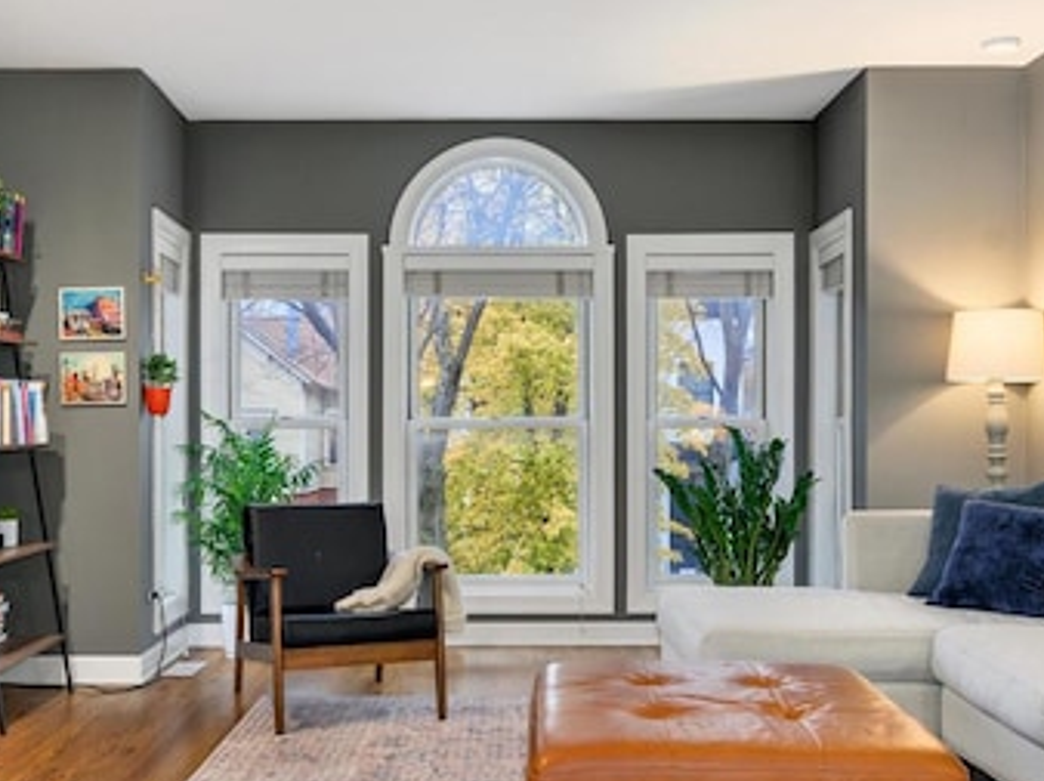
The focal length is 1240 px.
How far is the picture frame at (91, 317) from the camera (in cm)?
518.0
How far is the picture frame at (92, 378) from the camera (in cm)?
518.4
